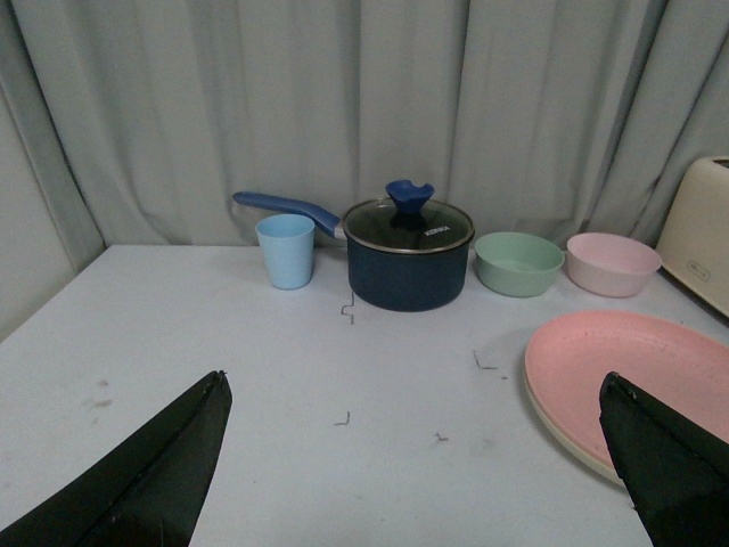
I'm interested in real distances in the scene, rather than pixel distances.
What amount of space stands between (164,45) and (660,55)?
58.9 centimetres

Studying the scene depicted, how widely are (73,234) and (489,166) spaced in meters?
0.594

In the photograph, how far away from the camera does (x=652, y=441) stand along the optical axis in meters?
0.083

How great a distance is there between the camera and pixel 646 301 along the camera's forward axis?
1.966 feet

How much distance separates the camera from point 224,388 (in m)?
0.099

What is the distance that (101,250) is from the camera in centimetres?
71.2

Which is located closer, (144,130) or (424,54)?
(424,54)

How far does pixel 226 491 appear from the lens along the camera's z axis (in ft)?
1.192

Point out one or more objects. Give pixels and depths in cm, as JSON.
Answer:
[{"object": "pink plate", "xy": [638, 365], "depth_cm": 47.3}]

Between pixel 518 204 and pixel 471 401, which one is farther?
pixel 518 204

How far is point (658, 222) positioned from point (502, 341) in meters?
0.343

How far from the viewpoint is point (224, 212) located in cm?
67.6

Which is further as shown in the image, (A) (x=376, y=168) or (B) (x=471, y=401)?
(A) (x=376, y=168)

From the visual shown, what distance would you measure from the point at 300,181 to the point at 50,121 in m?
0.335

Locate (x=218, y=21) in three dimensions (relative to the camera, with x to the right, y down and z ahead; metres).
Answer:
(-0.173, -0.307, 0.535)

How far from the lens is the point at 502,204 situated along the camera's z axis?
0.659m

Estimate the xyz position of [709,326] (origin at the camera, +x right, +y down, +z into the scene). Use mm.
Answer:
(425, 57, 554)

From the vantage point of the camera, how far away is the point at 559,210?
0.673m
